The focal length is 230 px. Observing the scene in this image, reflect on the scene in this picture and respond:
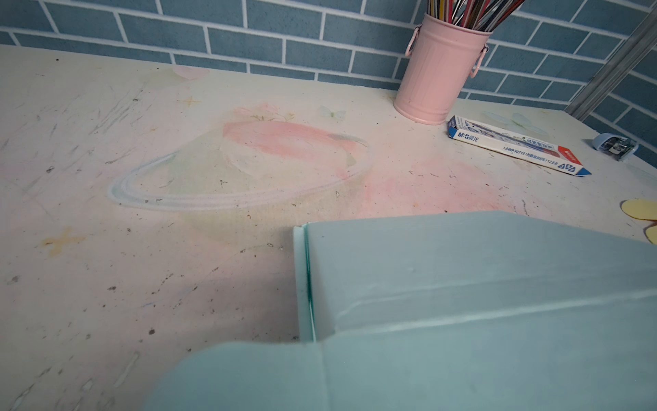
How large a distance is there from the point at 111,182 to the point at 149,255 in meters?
0.091

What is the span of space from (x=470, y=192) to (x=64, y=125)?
45.7 cm

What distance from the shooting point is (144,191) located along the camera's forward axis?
8.01 inches

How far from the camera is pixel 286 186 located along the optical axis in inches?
9.23

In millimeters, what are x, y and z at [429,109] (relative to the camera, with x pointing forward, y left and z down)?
(364, -173, -170)

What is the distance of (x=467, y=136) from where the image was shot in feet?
1.150

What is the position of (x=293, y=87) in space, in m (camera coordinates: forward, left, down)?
(0.388, 0.044, -0.215)

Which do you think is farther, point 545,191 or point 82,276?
point 545,191

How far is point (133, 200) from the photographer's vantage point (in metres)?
0.195

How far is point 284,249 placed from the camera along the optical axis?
0.187 metres

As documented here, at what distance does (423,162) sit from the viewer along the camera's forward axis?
30.3cm

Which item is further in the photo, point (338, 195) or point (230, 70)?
point (230, 70)

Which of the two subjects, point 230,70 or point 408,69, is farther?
point 230,70

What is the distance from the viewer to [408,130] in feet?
1.165

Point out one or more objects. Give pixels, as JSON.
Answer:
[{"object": "lid", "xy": [462, 302]}]

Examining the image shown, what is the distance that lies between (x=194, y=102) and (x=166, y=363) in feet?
0.996

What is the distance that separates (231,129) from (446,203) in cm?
26.8

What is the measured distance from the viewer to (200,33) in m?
0.380
